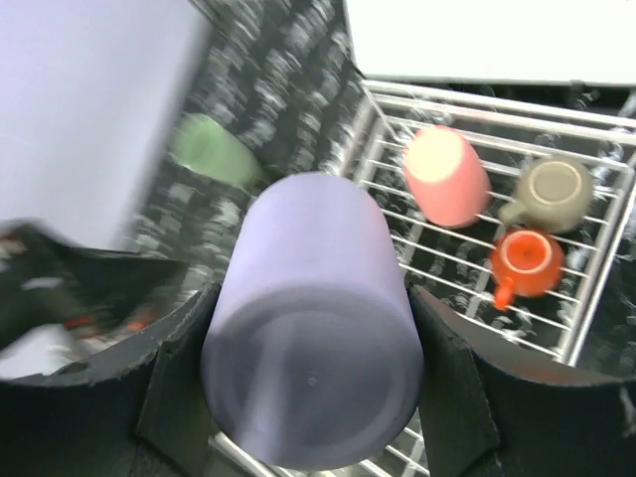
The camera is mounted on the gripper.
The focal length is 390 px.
Along the camera's viewing axis, the spot at pixel 334,159 is 57.3 centimetres out.
The estimated depth of the spot at pixel 151,419 from the camera is 7.6 centimetres.
Measured point to point, the spot at pixel 334,159 and the spot at pixel 27,129 are 48.7 centimetres apart.
The spot at pixel 27,129 lies at roughly 60.6 centimetres from the camera.
The range from the camera to the spot at pixel 224,56 is 74.2 centimetres.
By my estimate, the spot at pixel 203,349 is 10.2 centimetres from the camera.
The z-distance from the camera to the spot at pixel 181,187 is 71.6 centimetres.
